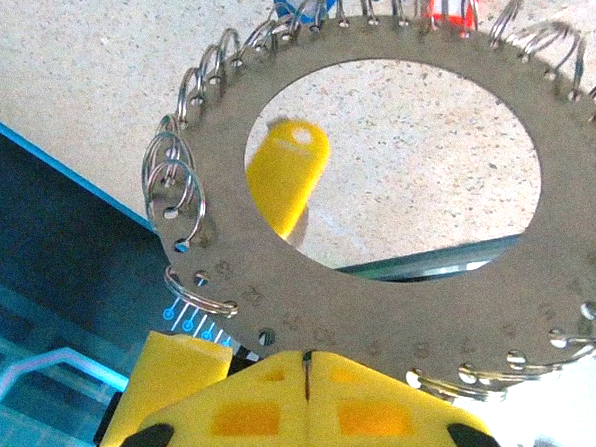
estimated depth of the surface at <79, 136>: 499 millimeters
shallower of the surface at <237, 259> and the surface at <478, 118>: the surface at <237, 259>
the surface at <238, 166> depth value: 140 millimeters
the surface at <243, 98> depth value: 148 millimeters
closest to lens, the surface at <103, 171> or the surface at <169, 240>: the surface at <169, 240>
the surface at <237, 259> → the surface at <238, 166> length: 30 millimeters
